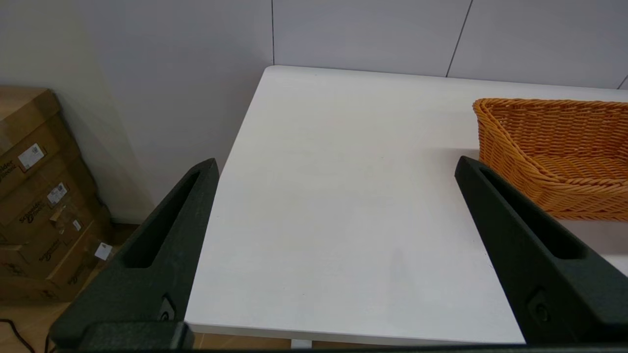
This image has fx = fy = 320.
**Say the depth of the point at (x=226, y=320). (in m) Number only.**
0.283

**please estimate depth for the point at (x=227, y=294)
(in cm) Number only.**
30.1

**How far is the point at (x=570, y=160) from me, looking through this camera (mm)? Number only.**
484

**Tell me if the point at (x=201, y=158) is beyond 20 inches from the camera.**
yes

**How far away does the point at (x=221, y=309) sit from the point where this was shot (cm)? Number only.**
28.9

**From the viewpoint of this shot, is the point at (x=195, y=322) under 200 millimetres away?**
no

